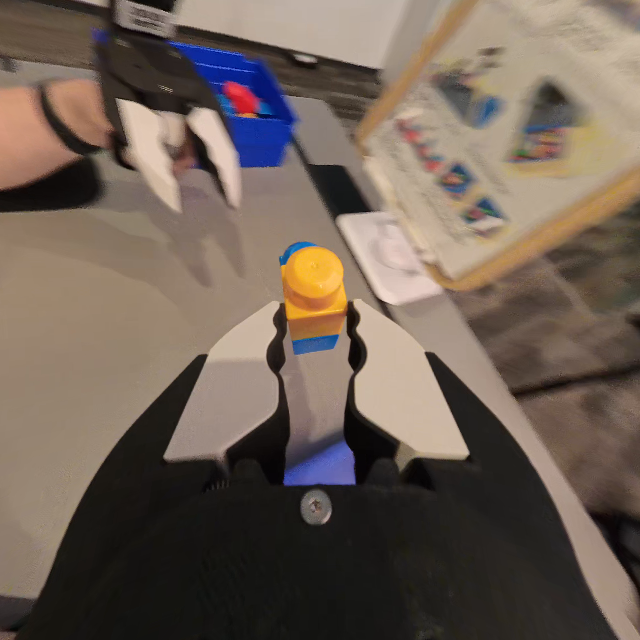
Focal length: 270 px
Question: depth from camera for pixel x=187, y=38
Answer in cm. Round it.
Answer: 208cm

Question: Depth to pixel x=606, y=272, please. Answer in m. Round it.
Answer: 2.54m

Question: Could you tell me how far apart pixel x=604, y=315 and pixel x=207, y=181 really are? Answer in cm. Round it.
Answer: 302cm

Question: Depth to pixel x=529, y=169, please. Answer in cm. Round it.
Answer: 30cm

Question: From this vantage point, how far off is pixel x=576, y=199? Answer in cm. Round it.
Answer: 28cm

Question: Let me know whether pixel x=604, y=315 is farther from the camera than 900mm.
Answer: yes

